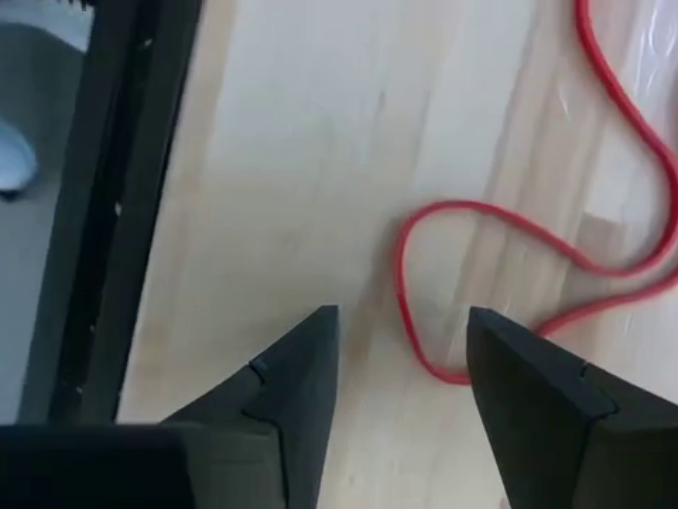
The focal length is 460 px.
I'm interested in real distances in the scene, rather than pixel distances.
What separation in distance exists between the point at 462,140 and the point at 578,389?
6.2cm

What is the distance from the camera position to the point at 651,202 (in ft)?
0.375

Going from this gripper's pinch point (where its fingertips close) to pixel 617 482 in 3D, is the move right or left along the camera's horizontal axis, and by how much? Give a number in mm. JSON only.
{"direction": "right", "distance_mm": 17}

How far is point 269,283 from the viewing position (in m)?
0.107

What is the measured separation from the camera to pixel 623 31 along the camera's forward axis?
107 mm

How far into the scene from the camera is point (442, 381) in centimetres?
11.5

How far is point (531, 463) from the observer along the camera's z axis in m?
0.074

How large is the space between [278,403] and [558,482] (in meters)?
0.043

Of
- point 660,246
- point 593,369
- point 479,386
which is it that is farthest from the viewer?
point 660,246

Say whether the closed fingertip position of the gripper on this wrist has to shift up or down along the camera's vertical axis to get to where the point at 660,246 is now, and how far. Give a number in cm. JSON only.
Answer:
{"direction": "up", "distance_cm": 2.0}

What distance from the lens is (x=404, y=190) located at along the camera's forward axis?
0.349ft

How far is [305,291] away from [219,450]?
68 millimetres

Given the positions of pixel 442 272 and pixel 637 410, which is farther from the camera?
pixel 442 272

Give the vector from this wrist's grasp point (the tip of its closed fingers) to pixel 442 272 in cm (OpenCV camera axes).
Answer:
(0.8, -1.4, 0.2)

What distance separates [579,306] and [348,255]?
0.207 feet

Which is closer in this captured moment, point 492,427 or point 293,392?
point 293,392

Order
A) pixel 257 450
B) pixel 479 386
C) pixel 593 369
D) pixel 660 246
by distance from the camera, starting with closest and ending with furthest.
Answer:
pixel 257 450 < pixel 593 369 < pixel 479 386 < pixel 660 246

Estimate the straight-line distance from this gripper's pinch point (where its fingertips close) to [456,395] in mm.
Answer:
24

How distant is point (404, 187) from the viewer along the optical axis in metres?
0.106

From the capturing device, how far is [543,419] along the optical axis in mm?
70

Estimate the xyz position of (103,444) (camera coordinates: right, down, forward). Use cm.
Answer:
(-1.7, 1.4, 3.5)

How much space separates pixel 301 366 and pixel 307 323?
0.057 feet

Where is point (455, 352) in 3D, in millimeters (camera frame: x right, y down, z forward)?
(29, 25, 114)

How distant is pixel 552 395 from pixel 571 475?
0.011 meters

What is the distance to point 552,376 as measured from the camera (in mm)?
70

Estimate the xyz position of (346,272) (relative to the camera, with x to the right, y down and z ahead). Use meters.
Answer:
(0.002, 0.004, 0.108)

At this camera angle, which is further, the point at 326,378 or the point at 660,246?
the point at 660,246
